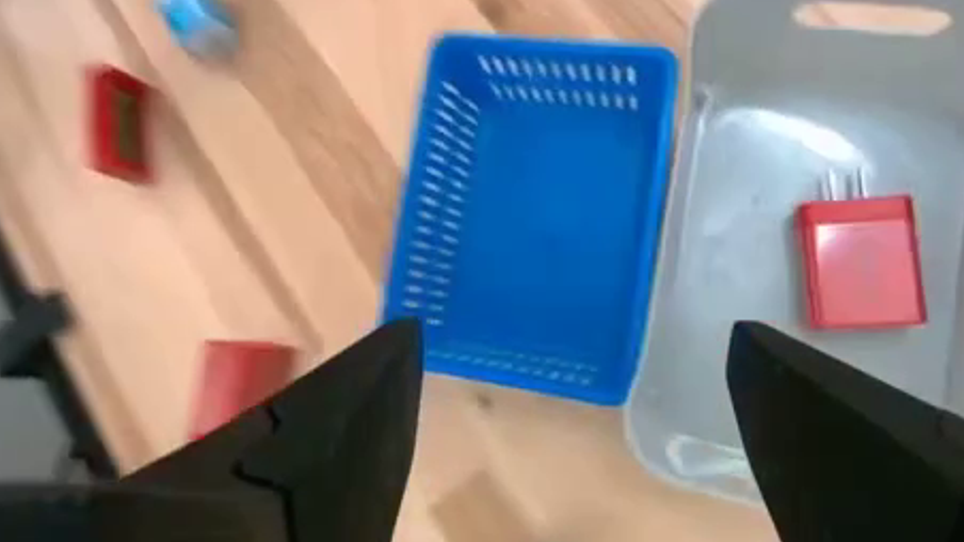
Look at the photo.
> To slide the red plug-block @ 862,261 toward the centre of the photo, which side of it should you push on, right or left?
right
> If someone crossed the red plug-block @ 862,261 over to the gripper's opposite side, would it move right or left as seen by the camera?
left
